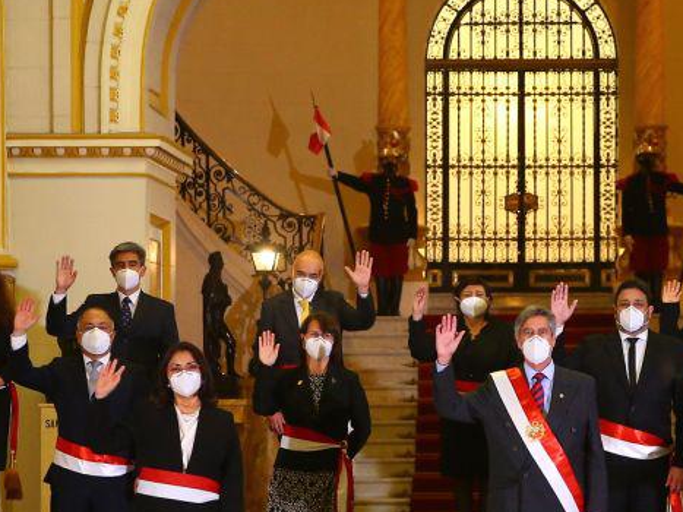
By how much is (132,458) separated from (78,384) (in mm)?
375

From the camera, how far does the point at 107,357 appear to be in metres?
7.77

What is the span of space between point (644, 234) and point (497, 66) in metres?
3.86

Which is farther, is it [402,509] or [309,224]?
[309,224]

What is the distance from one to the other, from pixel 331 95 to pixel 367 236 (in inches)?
137

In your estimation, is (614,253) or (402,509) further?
(614,253)

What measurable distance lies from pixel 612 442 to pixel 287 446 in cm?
130

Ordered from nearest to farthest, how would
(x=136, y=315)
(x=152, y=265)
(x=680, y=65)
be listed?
(x=136, y=315) < (x=152, y=265) < (x=680, y=65)

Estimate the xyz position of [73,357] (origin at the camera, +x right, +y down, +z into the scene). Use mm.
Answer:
(-1078, 412, 8050)

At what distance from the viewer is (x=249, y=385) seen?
12.5 m

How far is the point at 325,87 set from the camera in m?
18.2

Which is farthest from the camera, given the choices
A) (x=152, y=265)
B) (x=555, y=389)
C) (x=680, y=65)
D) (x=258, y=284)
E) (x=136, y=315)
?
(x=680, y=65)

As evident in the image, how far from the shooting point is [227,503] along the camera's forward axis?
7.01 meters

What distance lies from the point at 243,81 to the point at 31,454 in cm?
826

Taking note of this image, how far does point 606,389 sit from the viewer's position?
7.89m

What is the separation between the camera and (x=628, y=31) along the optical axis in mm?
18240

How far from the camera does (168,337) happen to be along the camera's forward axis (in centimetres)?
862

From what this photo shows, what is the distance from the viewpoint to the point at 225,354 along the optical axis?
1185 centimetres

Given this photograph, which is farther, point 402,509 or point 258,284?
point 258,284

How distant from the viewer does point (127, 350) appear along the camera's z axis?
27.9ft

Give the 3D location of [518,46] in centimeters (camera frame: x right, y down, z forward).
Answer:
(166, -196, 1844)

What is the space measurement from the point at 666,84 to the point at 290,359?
10.1 metres

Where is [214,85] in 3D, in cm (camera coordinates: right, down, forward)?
(-116, -156, 1824)
